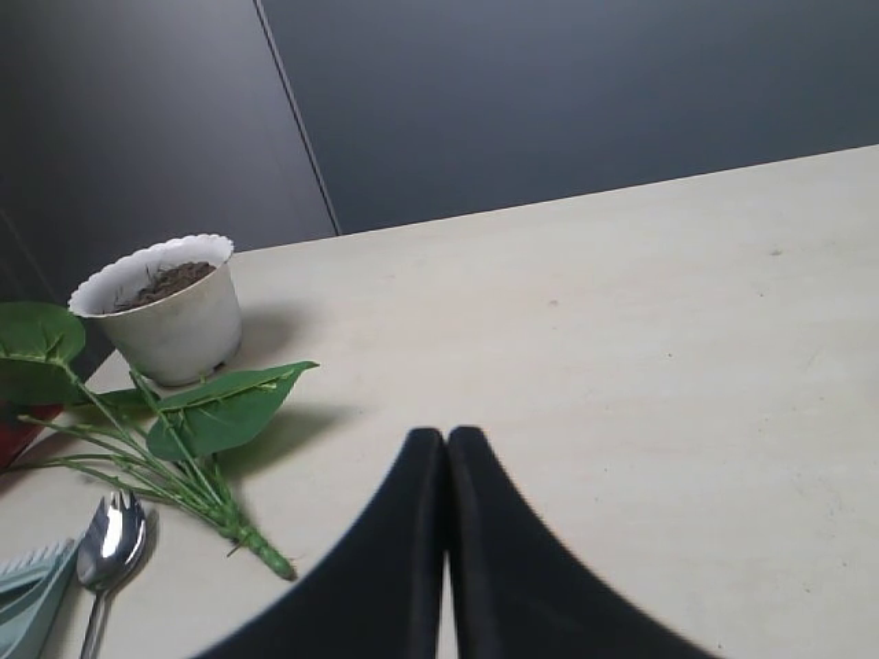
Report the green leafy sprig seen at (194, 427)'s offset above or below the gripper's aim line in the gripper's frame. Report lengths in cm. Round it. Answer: It's 16 cm down.
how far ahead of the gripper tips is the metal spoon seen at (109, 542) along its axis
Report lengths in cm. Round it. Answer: Something like 23 cm.
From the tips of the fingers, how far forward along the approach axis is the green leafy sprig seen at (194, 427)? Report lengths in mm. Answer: Roughly 288 mm ahead of the tips.
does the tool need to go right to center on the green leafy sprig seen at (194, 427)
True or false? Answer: False
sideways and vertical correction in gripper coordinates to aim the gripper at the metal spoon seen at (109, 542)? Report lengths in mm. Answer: Go 196 mm left and 205 mm down.
